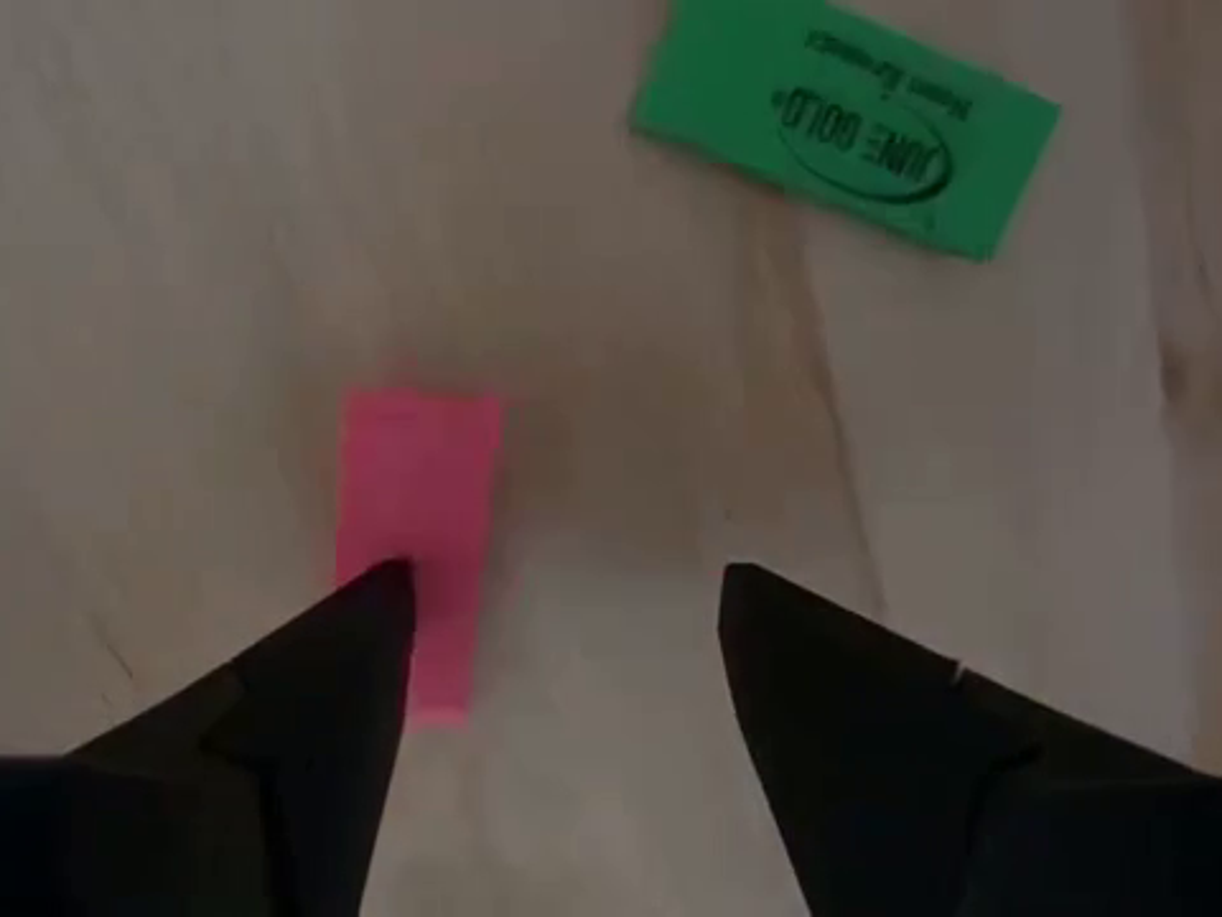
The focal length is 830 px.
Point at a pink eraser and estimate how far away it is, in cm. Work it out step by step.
Location: (416, 436)
Edge pixels: (338, 552), (482, 564)
Size in pixels = sqrt((482 - 338)^2 + (564 - 552)^2) = 144 px
Real size: about 1.9 cm
Distance from the camera = focal length * real size / size in pixels = 830 * 1.9 / 144 = 11.0 cm
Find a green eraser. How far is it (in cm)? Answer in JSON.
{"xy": [808, 98], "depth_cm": 9.8}
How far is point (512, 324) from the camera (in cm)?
10.8
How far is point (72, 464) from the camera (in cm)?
10.8
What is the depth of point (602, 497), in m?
0.115
